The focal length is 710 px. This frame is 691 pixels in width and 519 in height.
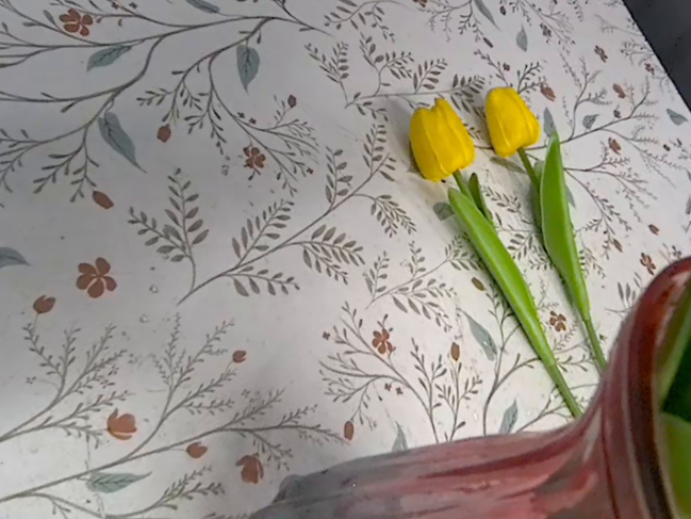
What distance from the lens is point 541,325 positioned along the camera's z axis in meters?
0.434

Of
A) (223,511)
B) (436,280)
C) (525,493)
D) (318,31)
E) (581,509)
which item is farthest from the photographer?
(318,31)

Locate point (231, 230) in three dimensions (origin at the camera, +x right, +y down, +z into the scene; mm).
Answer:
(-54, -14, 356)

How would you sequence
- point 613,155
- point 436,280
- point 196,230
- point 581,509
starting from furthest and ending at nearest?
point 613,155 → point 436,280 → point 196,230 → point 581,509

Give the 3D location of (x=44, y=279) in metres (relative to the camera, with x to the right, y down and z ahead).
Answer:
(-0.121, 0.007, 0.303)

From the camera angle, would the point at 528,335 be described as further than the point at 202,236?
Yes

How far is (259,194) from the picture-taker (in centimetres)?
37.2

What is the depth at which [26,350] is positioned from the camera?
28.9 centimetres

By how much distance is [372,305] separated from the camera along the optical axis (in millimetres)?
378

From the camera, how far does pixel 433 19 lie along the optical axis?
51.3 centimetres

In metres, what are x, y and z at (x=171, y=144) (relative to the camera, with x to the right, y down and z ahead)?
(-0.084, -0.054, 0.359)

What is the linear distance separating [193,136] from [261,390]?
12.6cm

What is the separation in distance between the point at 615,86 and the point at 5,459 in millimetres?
538

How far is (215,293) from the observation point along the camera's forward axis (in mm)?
338

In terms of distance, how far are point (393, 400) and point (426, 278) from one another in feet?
0.244

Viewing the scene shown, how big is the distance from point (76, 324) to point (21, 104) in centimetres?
10.1

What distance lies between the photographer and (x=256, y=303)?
1.136 feet

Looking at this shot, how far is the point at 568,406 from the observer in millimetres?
418

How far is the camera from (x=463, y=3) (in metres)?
0.543

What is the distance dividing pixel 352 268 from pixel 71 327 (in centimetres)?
14.2

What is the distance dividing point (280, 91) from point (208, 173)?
7.6 cm

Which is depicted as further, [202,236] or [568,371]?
[568,371]

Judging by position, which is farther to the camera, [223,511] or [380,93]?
[380,93]
